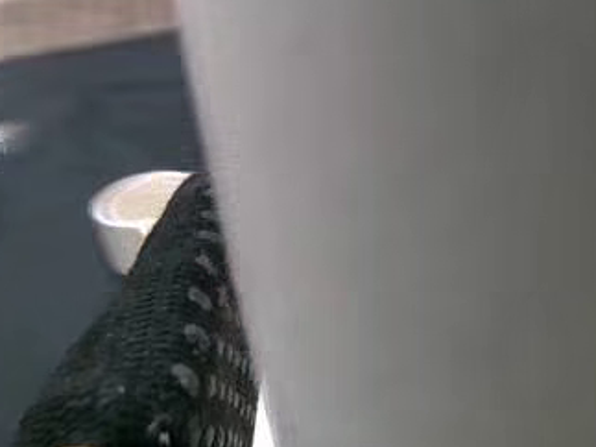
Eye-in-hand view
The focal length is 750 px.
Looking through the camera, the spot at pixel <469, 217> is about 53 millimetres away.
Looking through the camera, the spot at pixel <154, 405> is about 65 millimetres away.
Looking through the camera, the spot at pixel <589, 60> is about 45 millimetres away.
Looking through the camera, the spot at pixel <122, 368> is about 66 millimetres away.
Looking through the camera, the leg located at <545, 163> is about 49 millimetres away.
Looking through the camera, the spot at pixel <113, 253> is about 421 millimetres away.
